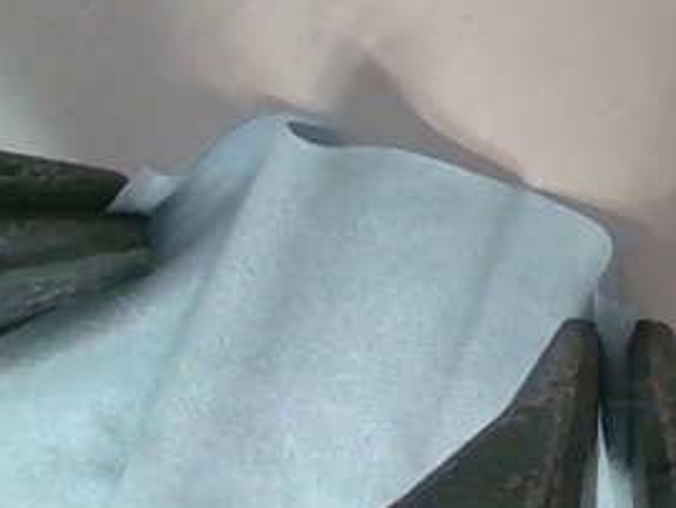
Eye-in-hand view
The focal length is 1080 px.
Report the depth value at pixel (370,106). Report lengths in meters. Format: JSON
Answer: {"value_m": 0.146}
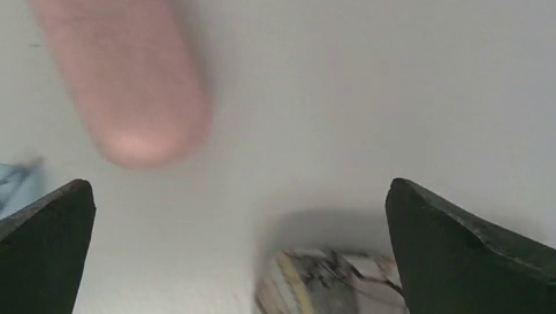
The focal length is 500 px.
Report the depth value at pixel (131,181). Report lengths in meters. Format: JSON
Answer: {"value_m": 0.272}
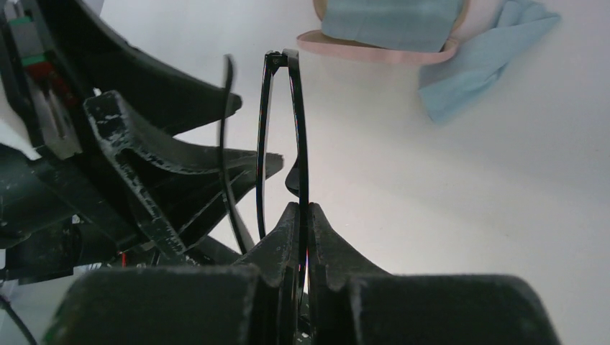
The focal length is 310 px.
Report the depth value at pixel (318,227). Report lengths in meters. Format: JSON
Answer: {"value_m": 0.108}
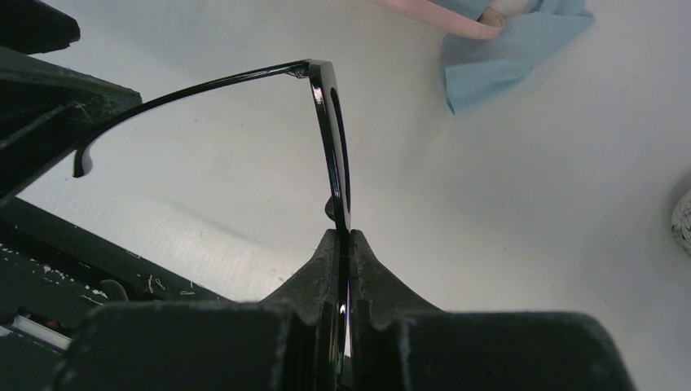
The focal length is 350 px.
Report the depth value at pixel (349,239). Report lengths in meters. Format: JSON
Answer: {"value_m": 0.127}
